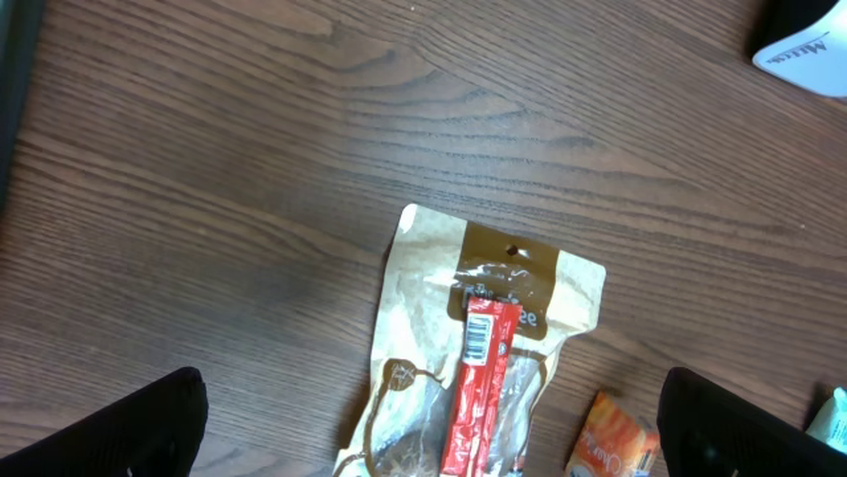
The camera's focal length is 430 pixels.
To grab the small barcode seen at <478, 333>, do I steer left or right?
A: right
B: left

A: right

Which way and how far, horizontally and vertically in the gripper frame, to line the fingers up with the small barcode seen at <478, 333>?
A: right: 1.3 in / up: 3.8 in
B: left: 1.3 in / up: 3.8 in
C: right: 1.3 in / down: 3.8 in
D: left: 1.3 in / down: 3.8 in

C: right: 1.3 in / down: 3.8 in

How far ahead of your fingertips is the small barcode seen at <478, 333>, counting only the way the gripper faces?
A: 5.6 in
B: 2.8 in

A: 5.6 in

